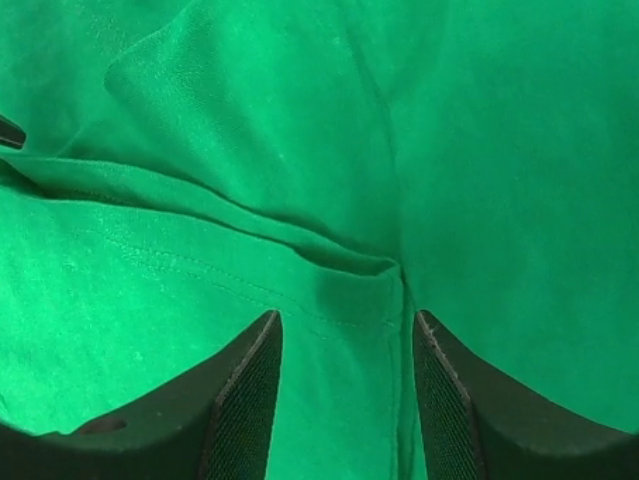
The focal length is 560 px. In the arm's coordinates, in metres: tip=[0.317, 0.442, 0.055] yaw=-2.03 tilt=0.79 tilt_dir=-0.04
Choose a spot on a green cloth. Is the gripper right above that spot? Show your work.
Green cloth: pixel (345, 118)
Spot straight below the gripper: (380, 298)
Gap right in the image ≈ -0.012 m
Gap up in the image ≈ 0.056 m
Image right, in the arm's axes = (cos(yaw), sin(yaw)) = (cos(-2.03), sin(-2.03)) = (-0.443, -0.896)
Image up, in the arm's axes = (-sin(yaw), cos(yaw)) = (0.896, -0.443)
Move = gap right × image right + gap up × image up = -0.012 × (-0.443, -0.896) + 0.056 × (0.896, -0.443) = (0.055, -0.014) m
New position = tip + move = (0.317, 0.442) + (0.055, -0.014) = (0.372, 0.428) m
Distance to move = √(0.055² + (-0.014)²) = 0.057 m
Lined up (within 0.02 m)? 0.057 ≥ 0.02, so no
